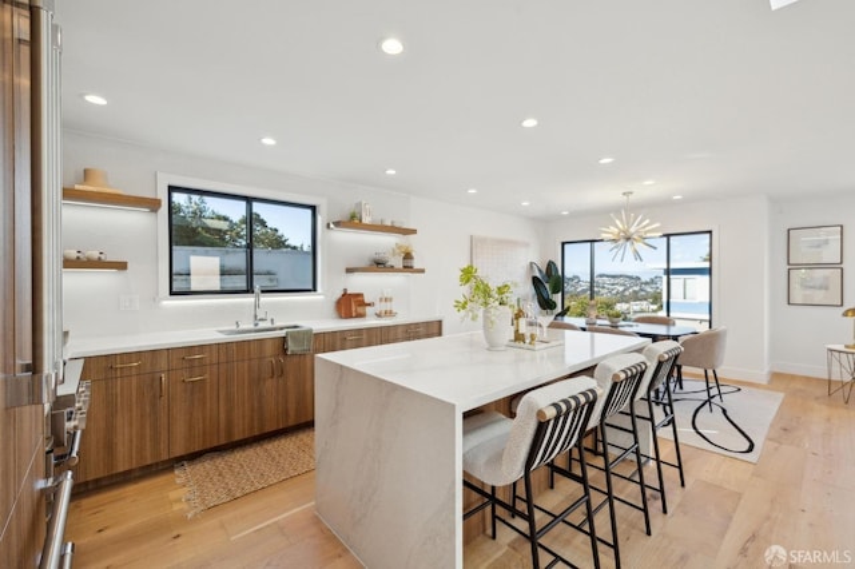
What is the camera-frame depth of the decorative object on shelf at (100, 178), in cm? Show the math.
Opposite edges: (74, 186), (120, 192)
True span across the line of sight ~ 33.8 cm
Span in pixels = sqrt((120 - 74)**2 + (192 - 186)**2) = 46 px
Focal length ~ 390 px
Distance = focal length * true span / span in pixels = 390 * 33.8 / 46 = 286.6 cm
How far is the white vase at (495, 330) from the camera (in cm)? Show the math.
Opposite edges: (497, 305), (497, 350)
True span across the line of sight ~ 27.4 cm
Span in pixels = 350 - 305 = 45 px
Distance = focal length * true span / span in pixels = 390 * 27.4 / 45 = 237.5 cm
